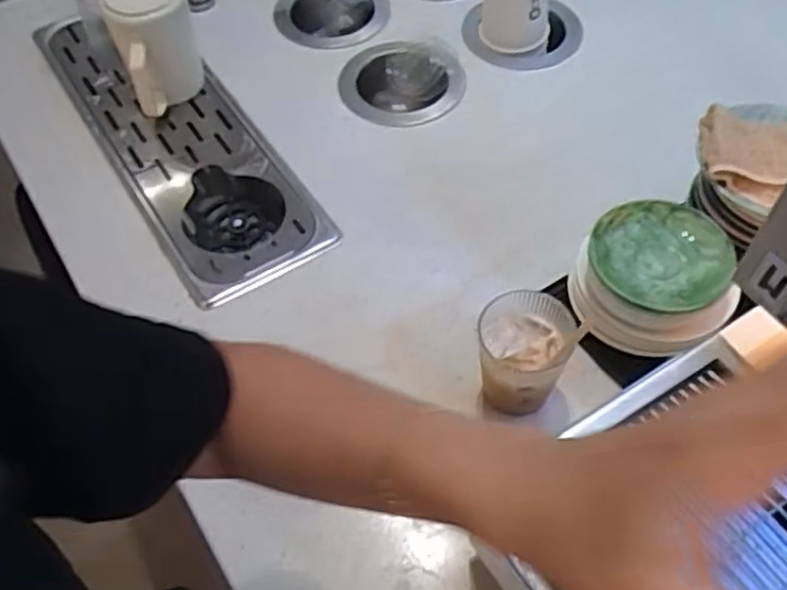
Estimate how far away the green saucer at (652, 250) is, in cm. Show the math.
Endpoints: (587, 256), (735, 256)
True size ≈ 12.8 cm
Size in pixels = 735 - 587 = 148 px
Focal length ≈ 720 px
Depth = focal length × true size / size in pixels = 720 × 12.8 / 148 = 62.3 cm
